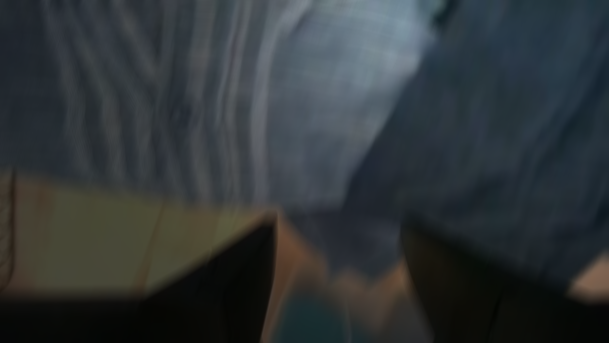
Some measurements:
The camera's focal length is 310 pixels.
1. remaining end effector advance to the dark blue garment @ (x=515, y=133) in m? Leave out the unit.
0.026
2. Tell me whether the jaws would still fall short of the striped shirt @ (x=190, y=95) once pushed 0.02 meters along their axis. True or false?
True.
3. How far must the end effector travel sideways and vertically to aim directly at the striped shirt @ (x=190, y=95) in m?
left 0.066 and up 0.041
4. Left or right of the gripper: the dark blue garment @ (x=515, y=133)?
right
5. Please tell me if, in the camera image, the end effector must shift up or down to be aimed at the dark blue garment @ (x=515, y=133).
up
